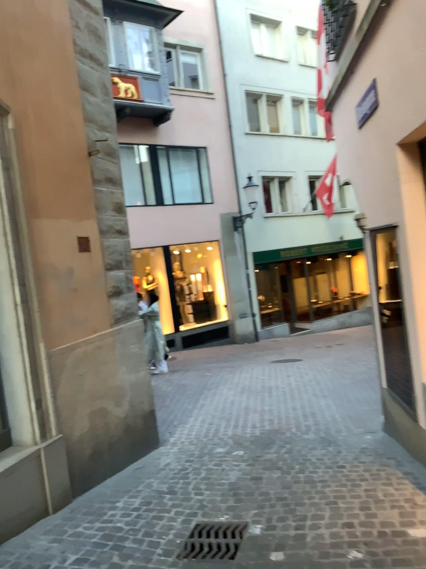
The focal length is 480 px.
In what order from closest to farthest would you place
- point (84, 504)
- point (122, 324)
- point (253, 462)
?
point (84, 504), point (253, 462), point (122, 324)

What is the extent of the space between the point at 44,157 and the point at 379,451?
377cm

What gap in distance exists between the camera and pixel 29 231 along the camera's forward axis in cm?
356

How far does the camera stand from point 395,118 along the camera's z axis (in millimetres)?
3320

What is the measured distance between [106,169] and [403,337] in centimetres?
313

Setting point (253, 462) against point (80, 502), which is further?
point (253, 462)

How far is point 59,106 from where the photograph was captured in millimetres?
4074

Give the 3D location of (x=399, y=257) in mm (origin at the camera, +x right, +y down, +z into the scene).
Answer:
(1438, -157, 3662)

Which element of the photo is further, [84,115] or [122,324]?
[122,324]

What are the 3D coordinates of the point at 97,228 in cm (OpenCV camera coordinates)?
(-108, -46, 450)

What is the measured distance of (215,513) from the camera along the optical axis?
333cm

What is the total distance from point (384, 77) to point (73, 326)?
3.11 metres

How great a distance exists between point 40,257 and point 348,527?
9.29 ft

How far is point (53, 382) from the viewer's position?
3.67 meters

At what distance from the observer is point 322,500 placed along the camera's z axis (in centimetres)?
333

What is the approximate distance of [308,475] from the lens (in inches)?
150

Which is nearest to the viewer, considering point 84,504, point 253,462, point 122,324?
point 84,504

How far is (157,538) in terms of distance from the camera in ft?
9.98

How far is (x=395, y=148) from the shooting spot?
136 inches

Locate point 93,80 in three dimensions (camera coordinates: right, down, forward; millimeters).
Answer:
(-1161, -1934, 4664)

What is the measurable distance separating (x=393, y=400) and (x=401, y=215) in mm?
1738

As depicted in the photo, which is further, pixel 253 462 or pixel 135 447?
pixel 135 447

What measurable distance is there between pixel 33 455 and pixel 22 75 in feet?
9.24
